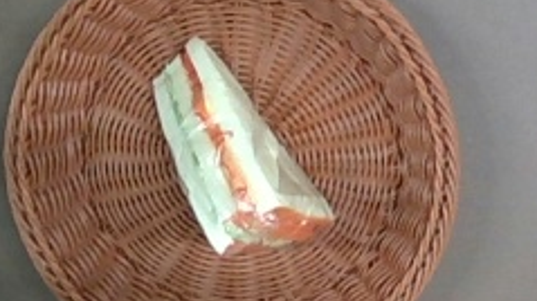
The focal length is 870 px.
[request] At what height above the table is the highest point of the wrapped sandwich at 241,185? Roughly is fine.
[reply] 13 cm
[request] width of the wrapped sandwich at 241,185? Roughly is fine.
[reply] 6 cm
